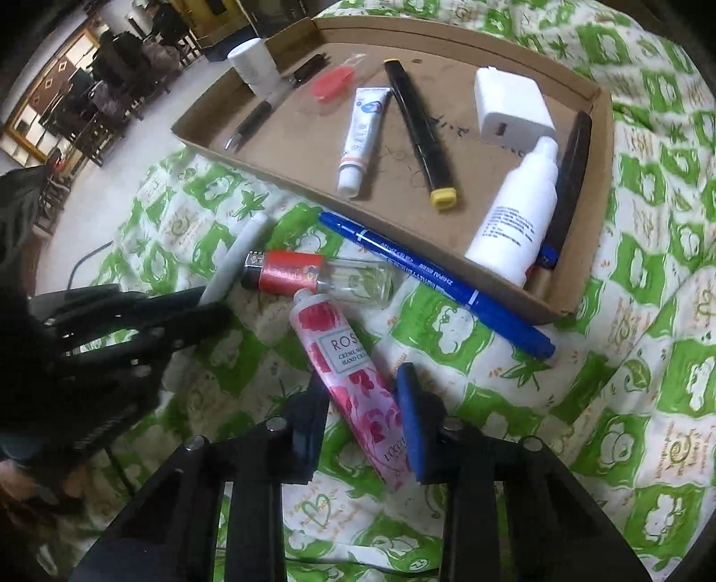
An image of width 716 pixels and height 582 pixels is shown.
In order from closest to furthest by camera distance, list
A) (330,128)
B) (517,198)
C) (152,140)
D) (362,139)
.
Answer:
(517,198) < (362,139) < (330,128) < (152,140)

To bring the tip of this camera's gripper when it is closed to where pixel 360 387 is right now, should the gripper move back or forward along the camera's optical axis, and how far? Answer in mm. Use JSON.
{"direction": "back", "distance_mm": 27}

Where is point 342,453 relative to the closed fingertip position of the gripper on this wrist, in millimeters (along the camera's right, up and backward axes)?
(-10, -32, 15)

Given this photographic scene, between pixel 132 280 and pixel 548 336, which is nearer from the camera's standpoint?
pixel 548 336

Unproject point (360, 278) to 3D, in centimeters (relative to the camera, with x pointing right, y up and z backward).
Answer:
(0.0, 1.3, -13.5)

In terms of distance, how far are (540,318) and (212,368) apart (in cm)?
16.7

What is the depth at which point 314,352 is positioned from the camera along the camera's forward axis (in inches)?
4.21

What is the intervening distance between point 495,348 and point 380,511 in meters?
0.092

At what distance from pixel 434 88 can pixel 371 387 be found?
0.656 feet

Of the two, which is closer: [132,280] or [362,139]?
[362,139]

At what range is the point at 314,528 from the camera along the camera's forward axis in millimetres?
103

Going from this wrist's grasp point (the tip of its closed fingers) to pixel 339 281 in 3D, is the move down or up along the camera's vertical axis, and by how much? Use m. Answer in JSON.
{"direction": "up", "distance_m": 0.047}

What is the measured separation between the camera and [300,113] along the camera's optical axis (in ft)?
0.546

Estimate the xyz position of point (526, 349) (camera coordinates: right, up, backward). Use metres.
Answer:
(0.074, -0.021, -0.107)

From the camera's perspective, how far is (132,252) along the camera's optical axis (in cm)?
16.6

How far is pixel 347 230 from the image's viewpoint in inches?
5.42

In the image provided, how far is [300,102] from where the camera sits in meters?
0.170

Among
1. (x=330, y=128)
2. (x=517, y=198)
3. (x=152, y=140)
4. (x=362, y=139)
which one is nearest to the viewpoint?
(x=517, y=198)

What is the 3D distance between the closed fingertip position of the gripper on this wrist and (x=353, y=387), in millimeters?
29

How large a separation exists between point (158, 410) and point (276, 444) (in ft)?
0.425

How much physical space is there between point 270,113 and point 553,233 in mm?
216

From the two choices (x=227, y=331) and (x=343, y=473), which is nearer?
(x=343, y=473)

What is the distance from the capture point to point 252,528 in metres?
0.040

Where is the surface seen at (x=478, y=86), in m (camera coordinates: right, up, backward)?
(0.075, 0.139, -0.122)

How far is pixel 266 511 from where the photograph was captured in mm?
44

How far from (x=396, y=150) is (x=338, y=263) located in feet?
0.250

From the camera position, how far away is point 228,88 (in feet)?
0.569
